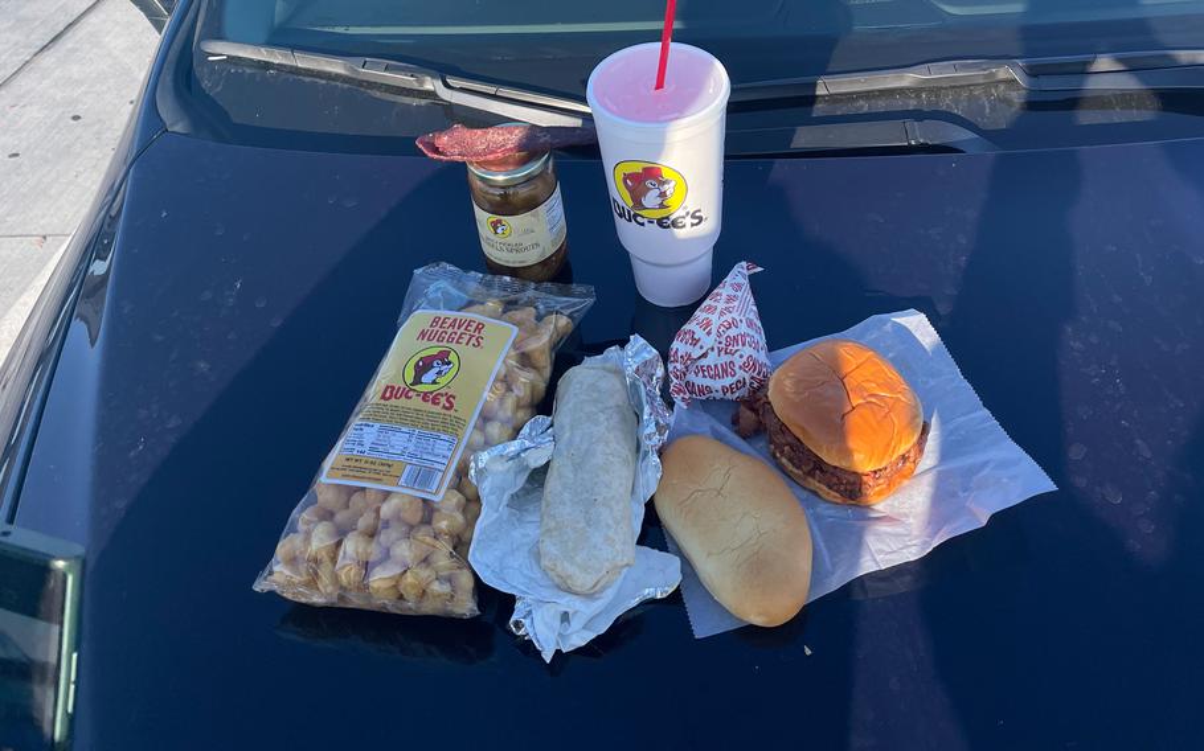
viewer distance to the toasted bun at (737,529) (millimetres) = 780
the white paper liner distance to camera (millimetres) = 818
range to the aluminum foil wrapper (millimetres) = 811
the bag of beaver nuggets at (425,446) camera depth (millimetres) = 816
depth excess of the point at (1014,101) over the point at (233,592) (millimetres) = 136
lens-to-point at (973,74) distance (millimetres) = 933
